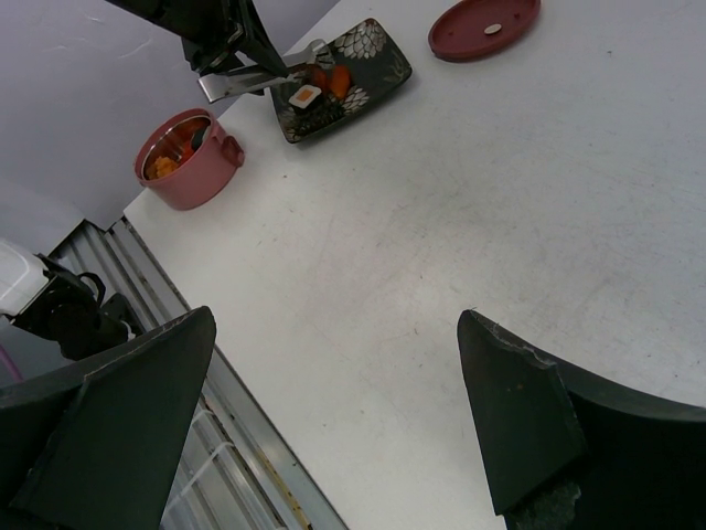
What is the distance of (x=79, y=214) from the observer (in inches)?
28.90

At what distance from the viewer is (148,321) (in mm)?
573

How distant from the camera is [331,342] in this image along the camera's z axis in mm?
432

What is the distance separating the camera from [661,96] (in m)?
0.417

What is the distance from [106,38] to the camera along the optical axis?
0.636 metres

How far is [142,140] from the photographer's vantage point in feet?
2.422

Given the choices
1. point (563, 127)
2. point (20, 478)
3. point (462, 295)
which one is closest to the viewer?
point (20, 478)

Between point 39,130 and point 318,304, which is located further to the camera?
point 39,130

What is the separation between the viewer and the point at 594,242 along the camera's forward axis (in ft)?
1.225

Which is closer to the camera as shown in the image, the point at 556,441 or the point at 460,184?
the point at 556,441

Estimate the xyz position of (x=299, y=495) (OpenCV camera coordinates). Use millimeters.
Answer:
(-47, 194, 372)

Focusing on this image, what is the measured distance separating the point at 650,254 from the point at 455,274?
16.0cm

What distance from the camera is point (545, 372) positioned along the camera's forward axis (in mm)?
91

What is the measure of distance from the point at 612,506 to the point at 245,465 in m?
0.398

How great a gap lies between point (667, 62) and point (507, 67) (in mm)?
162

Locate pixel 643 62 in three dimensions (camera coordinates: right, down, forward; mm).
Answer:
(302, -218, 445)

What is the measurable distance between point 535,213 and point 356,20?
1.680 ft

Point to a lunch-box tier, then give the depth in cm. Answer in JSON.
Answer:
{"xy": [204, 178], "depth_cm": 61.2}
